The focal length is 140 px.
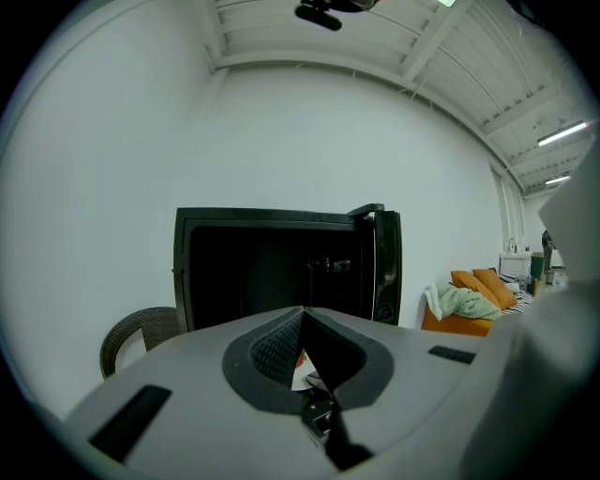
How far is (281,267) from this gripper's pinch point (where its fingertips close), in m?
0.433

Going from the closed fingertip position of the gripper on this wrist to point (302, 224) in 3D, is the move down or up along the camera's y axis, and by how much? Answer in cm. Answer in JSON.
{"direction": "up", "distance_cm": 7.8}

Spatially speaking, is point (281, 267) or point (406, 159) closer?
point (281, 267)

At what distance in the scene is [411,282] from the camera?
84.2cm

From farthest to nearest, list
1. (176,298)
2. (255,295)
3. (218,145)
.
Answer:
(218,145), (255,295), (176,298)

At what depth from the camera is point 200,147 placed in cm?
74.3

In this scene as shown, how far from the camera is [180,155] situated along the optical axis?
2.363ft

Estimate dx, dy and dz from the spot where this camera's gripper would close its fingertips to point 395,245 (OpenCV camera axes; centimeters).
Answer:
(16.1, -4.1, 11.8)

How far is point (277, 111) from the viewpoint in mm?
816

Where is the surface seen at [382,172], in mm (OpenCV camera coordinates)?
(563, -465, 860)

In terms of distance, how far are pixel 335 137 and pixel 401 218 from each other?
2.389 ft

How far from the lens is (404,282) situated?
0.836 m

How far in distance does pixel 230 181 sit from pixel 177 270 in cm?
72.4

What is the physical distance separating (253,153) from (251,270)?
71.8 centimetres

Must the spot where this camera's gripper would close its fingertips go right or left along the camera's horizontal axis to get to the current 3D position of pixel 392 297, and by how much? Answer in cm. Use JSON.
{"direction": "right", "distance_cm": 15.8}

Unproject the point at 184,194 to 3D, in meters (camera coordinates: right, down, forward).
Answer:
(-0.736, -0.276, 0.718)

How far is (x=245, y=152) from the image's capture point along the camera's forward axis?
2.549 ft

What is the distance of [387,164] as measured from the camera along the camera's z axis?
870 millimetres

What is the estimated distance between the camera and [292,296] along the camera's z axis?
1.718ft

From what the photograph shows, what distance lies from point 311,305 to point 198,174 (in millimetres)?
984

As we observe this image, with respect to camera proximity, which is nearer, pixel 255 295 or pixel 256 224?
pixel 256 224

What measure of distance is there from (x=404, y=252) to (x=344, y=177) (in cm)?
65.1

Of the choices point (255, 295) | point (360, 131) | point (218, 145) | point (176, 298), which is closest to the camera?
point (176, 298)

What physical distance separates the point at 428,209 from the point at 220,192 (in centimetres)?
149.7

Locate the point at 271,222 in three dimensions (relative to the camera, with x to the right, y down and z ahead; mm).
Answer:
(-51, -27, 235)

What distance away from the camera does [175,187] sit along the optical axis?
71.0 cm

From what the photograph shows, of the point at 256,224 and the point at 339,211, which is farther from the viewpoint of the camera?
the point at 339,211
